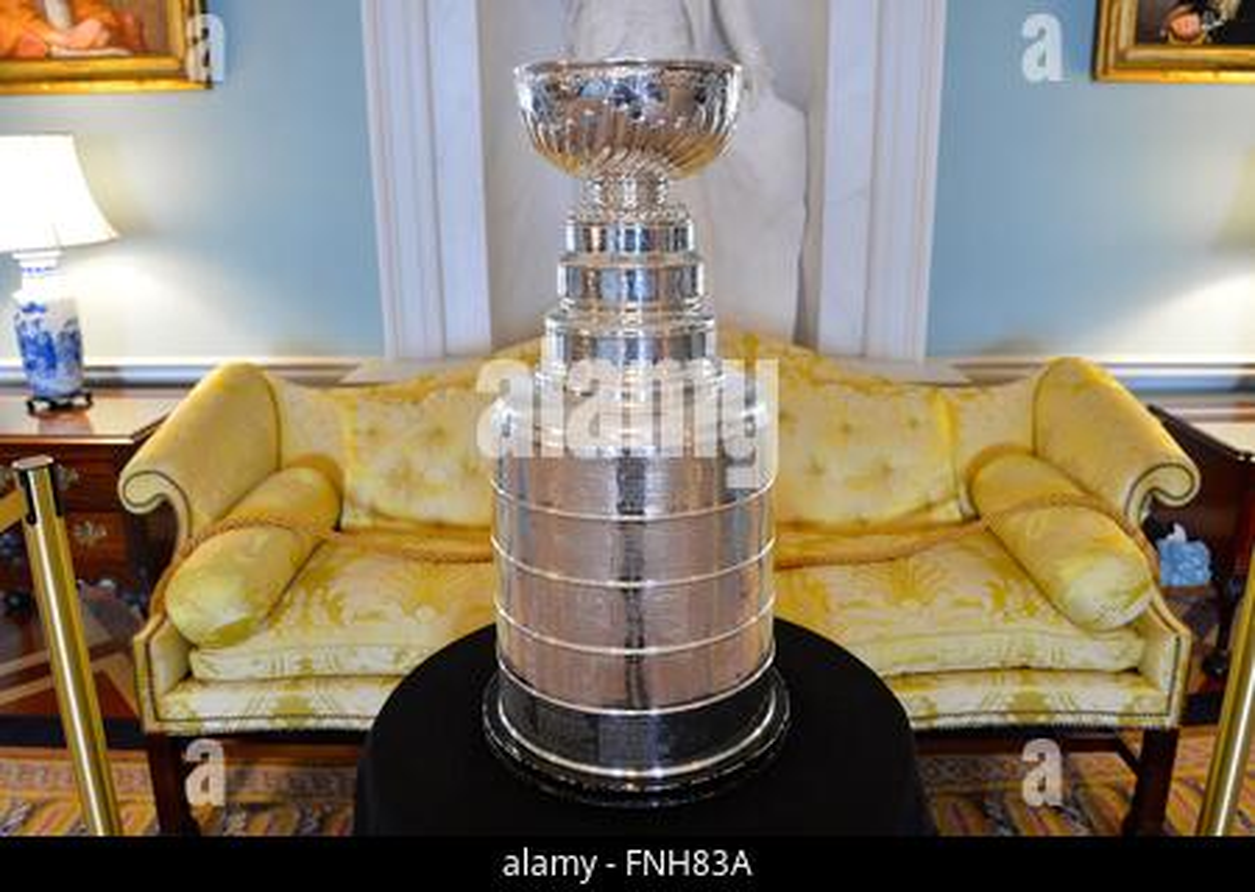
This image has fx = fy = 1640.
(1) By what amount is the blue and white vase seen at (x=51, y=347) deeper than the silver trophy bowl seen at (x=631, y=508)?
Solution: Around 5.4 feet, I think.
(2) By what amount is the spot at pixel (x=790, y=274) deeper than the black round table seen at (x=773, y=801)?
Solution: Around 6.2 feet, I think.
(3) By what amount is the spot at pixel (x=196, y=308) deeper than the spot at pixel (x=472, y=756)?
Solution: Around 5.9 feet, I think.
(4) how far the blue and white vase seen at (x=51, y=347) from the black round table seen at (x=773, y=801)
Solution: Estimated: 7.5 feet.
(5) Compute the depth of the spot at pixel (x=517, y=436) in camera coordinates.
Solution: I'd estimate 6.8 feet.
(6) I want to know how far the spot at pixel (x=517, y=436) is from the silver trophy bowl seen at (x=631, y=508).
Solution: ~0.6 feet
